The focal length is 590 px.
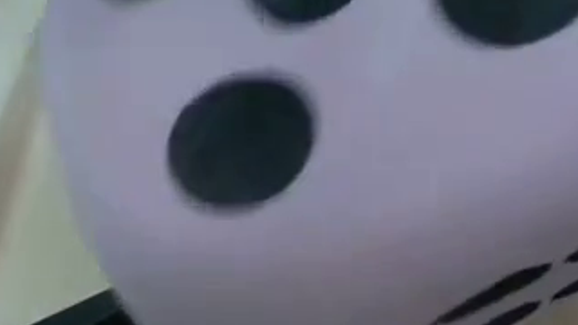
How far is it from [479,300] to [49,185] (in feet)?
0.49

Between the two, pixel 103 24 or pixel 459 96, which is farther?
pixel 103 24

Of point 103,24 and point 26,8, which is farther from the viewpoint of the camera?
point 26,8

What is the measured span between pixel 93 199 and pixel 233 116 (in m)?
0.02

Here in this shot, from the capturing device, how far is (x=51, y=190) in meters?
0.18

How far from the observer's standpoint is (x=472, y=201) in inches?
2.17

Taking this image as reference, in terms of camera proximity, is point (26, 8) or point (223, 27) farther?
point (26, 8)

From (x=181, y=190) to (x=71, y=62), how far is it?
0.03 metres

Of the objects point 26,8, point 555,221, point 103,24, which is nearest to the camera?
point 555,221

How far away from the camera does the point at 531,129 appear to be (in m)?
0.05

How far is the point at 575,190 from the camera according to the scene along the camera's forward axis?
0.182ft

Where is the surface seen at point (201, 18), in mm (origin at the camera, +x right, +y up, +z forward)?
(-10, 17, 72)

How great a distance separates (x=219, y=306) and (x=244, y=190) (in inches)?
0.50

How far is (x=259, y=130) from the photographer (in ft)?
0.21

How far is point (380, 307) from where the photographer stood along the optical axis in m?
0.06

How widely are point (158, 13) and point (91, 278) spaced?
103 mm

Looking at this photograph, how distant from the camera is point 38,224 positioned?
17.3cm

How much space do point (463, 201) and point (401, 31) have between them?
0.02 m

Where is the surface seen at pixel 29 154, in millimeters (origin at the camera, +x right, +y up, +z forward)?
(-82, 2, 191)

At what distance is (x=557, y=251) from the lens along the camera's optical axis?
6.0 centimetres

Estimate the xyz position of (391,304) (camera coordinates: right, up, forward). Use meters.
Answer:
(0.011, -0.015, 0.060)

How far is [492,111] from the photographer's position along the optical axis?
0.06 metres

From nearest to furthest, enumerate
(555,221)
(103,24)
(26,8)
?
1. (555,221)
2. (103,24)
3. (26,8)
